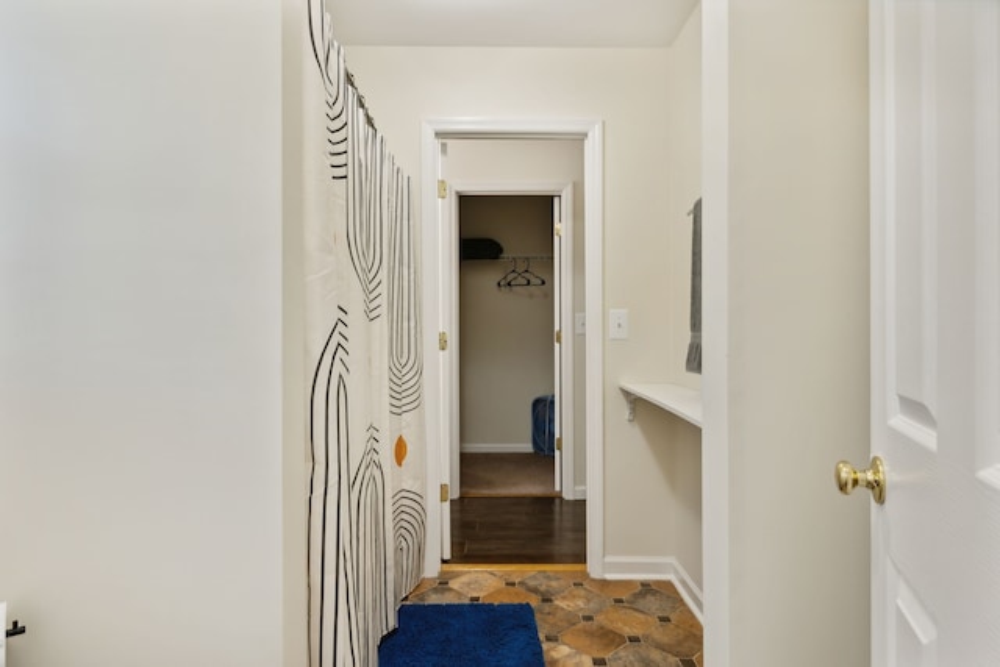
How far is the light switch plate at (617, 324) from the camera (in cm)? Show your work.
Opposite edges: (618, 308), (618, 340)
True span ≈ 14.5 cm
Apparent span = 340 - 308 = 32 px
Focal length ≈ 560 px
Distance from the camera = focal length * true span / apparent span = 560 * 14.5 / 32 = 253.8 cm
